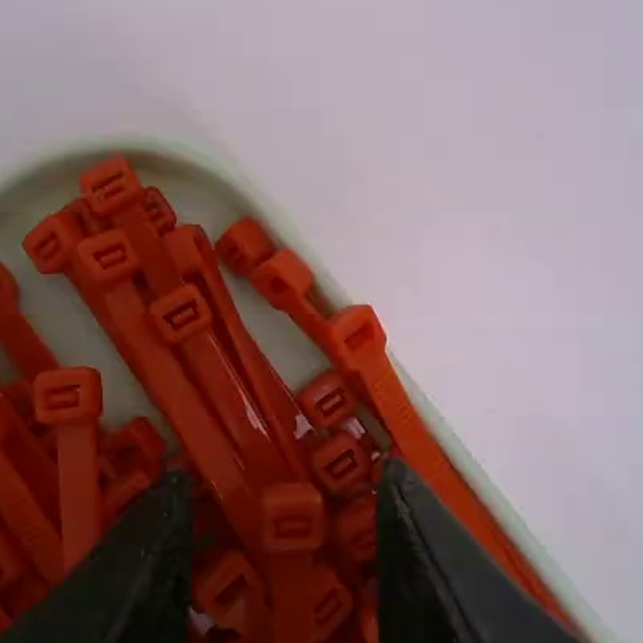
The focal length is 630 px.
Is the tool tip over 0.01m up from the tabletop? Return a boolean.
true
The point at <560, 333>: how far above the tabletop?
0.000m
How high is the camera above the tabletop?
0.124m
